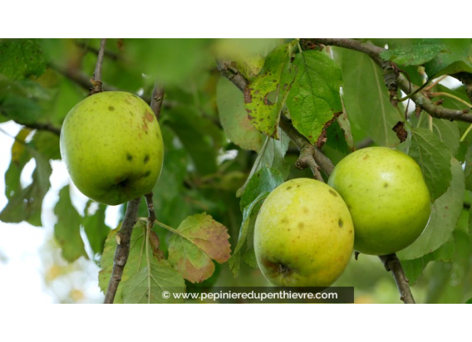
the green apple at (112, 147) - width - 7.1 centimeters
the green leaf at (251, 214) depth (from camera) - 54.1 centimeters
